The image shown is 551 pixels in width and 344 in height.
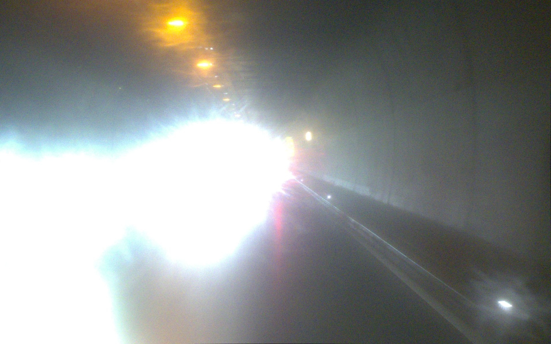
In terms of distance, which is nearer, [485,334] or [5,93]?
[485,334]

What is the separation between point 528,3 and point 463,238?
4678mm

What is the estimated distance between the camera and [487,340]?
27.1 ft

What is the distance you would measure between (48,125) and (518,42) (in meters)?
7.05

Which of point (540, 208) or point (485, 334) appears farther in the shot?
point (540, 208)

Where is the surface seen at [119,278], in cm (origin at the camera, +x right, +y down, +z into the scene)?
(-192, 136, 1229)

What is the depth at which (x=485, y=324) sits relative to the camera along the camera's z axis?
8.56 m

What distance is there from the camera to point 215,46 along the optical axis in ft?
101

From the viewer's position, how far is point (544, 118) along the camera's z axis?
1256 cm

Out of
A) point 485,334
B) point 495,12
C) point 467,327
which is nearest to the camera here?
point 485,334

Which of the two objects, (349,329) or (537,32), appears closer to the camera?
(349,329)

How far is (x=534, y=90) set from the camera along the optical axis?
1310 cm

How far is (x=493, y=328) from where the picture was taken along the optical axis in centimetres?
852

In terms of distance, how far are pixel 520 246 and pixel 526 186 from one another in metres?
1.17

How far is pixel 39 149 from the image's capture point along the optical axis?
15053 mm

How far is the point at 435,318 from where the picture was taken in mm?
9300

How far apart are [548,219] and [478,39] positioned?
4718mm

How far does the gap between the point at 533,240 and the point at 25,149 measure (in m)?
7.62

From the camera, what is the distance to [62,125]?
15.0 meters

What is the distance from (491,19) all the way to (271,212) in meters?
22.3

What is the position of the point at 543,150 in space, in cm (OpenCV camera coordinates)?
(350, -23, 1276)

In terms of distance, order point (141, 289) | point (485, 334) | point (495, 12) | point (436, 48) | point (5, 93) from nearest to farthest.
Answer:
point (485, 334)
point (141, 289)
point (495, 12)
point (436, 48)
point (5, 93)

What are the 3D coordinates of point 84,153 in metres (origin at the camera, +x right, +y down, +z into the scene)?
(-2.91, -0.23, 15.13)
